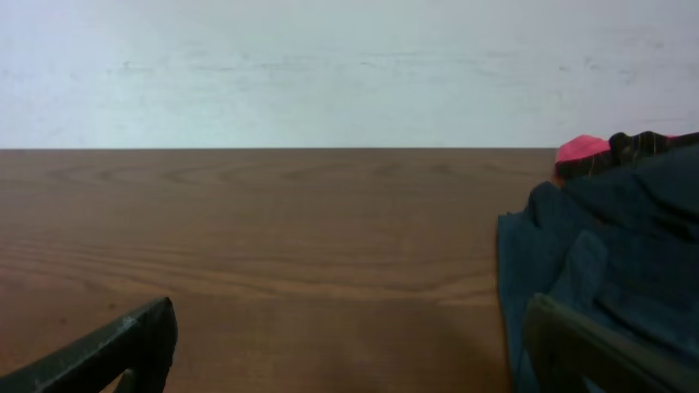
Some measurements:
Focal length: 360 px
Operator: Would the hand remain short of the navy fabric @ (x=597, y=246) following a 8.8cm forward move along its axis? Yes or no?
Robot: Yes
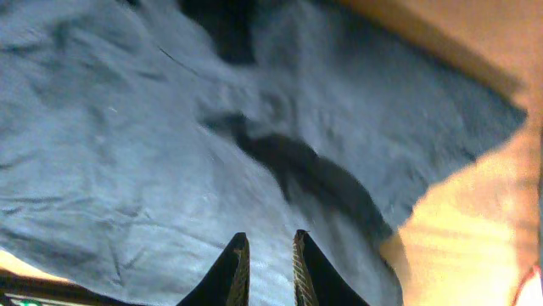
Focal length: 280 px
Operator: Would the hand remain short of the fabric @ (x=212, y=119) following a 16cm forward move along its axis? Yes or no?
Robot: No
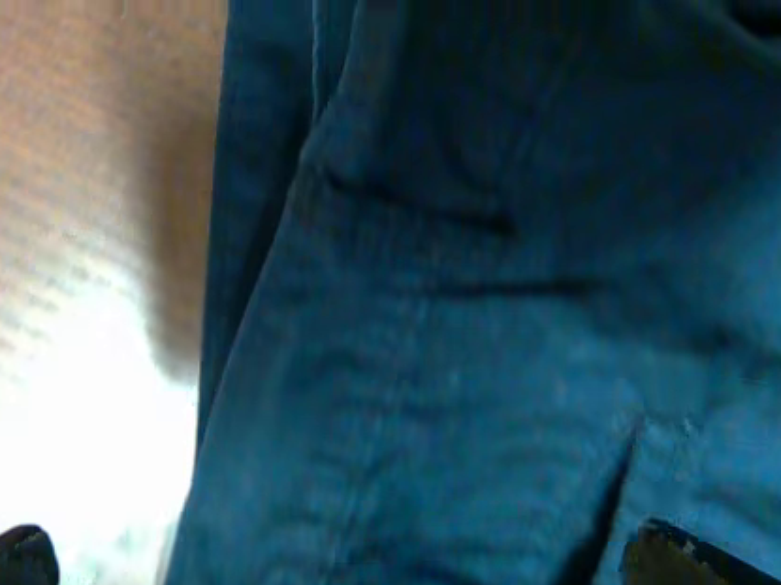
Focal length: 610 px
Operator: Would the hand remain short of the navy fabric @ (x=573, y=322) following a 10cm forward move along its axis? Yes or no?
Robot: No
